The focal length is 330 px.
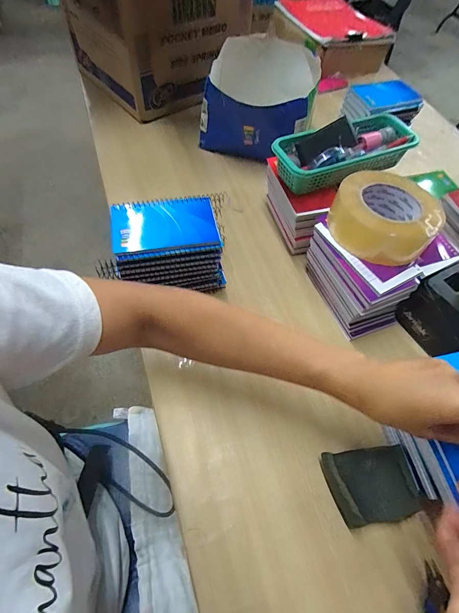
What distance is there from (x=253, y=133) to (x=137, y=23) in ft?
1.378

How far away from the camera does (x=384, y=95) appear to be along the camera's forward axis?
2.337ft

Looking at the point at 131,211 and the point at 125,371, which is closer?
the point at 131,211

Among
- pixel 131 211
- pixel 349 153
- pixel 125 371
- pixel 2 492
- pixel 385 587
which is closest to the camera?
pixel 2 492

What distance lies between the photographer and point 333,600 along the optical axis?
12.65 inches

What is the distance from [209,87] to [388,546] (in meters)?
0.724

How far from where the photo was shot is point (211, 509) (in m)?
0.360

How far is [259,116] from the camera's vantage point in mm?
583

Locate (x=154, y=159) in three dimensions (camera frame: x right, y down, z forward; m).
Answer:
(-0.184, -0.358, 0.799)

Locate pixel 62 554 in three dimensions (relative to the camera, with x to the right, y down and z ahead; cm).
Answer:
(-11.9, 17.6, 23.3)

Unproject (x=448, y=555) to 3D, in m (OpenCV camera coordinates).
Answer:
(0.172, 0.196, 0.258)

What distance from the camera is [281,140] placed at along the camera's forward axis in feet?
1.596

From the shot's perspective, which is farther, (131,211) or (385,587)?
(131,211)

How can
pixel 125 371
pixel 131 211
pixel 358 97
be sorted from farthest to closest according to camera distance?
pixel 125 371, pixel 358 97, pixel 131 211

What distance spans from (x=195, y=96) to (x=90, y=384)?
3.683 feet

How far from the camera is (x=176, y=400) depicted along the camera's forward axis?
416mm

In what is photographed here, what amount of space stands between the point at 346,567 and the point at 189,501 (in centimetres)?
17.3

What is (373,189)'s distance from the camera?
1.498 ft

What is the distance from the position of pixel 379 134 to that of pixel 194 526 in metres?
0.611

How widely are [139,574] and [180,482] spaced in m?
0.196

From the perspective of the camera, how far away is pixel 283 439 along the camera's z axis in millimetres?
401

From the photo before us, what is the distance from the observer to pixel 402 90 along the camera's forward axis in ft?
2.330
